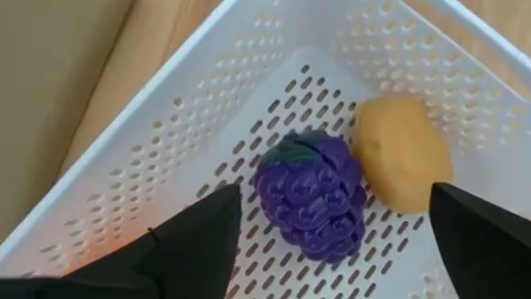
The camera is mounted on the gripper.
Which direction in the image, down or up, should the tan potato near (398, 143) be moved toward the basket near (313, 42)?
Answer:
up
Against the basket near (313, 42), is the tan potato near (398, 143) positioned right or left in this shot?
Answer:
right
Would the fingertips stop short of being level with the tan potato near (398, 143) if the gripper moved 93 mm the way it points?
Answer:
no
